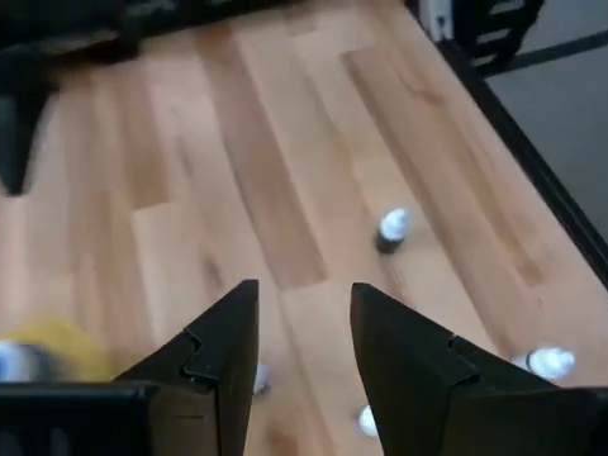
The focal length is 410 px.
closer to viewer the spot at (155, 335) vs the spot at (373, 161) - The spot at (155, 335)
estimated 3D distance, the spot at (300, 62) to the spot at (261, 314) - 0.251 m
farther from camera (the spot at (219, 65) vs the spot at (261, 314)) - The spot at (219, 65)
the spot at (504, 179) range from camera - 0.342 m
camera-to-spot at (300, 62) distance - 0.401 m
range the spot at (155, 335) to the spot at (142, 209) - 0.104 m
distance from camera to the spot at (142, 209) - 0.324 m
